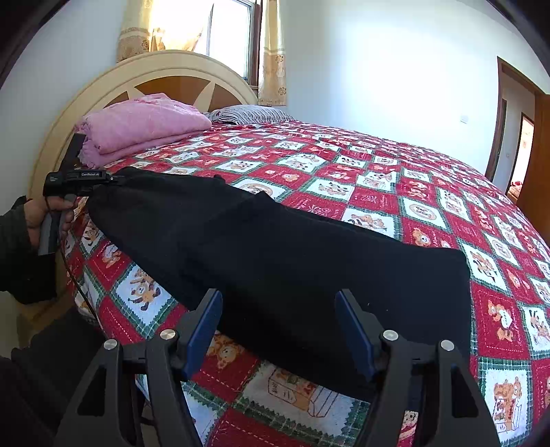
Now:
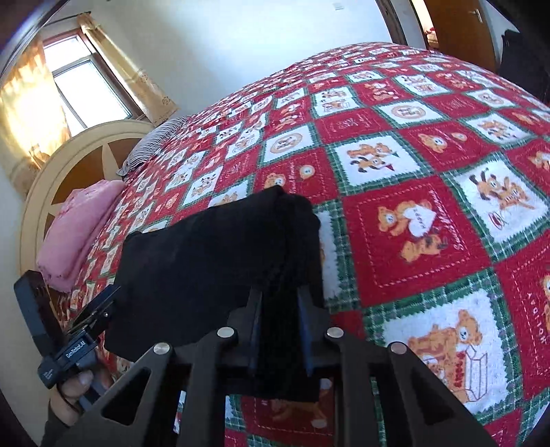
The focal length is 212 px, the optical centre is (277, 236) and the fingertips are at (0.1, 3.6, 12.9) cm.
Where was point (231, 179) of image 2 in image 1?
[371, 205]
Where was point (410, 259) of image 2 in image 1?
[500, 338]
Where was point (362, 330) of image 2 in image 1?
[477, 370]
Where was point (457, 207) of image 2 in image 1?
[521, 322]
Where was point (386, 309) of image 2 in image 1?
[488, 361]
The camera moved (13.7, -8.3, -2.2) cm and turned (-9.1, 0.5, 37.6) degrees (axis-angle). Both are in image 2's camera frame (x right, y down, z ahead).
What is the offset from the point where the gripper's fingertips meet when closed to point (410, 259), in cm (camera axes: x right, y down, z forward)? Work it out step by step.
Match in image 1: (500, 338)
Lens distortion: too large to triangulate
Depth by eye ≈ 11.8 cm
Right of the camera ≈ 8.7 cm
Down from the camera ≈ 1.5 cm
Offset = (right, down, depth) - fingertips = (8.7, 1.5, 11.8) - (0.1, 3.6, 12.9) = (8.6, -2.1, -1.1) cm
Is that point where the fingertips would close? no
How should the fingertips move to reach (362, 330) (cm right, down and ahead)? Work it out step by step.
Match in image 1: (477, 370)
Lens distortion: too large to triangulate
Depth by eye ≈ 11.1 cm
Right of the camera ≈ 5.2 cm
Down from the camera ≈ 5.7 cm
Offset = (right, down, depth) - fingertips = (5.2, 5.7, 11.1) - (0.1, 3.6, 12.9) = (5.1, 2.1, -1.8) cm
Is that point where the fingertips would close? no
